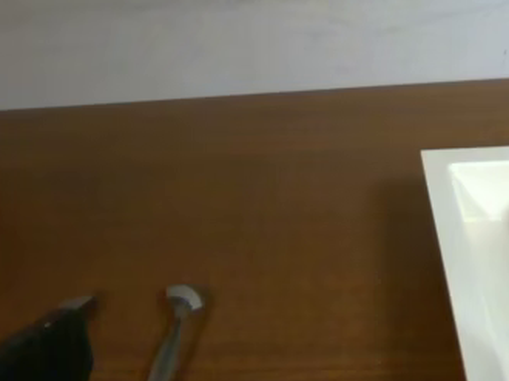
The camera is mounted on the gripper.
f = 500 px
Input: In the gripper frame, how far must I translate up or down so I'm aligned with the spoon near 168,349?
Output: down by 16.5 centimetres
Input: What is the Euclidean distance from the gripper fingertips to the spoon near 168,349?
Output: 24.2 centimetres
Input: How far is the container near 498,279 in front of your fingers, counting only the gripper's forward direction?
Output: 19.1 centimetres
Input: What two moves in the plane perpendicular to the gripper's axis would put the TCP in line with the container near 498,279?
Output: right by 11.2 centimetres / down by 14.7 centimetres
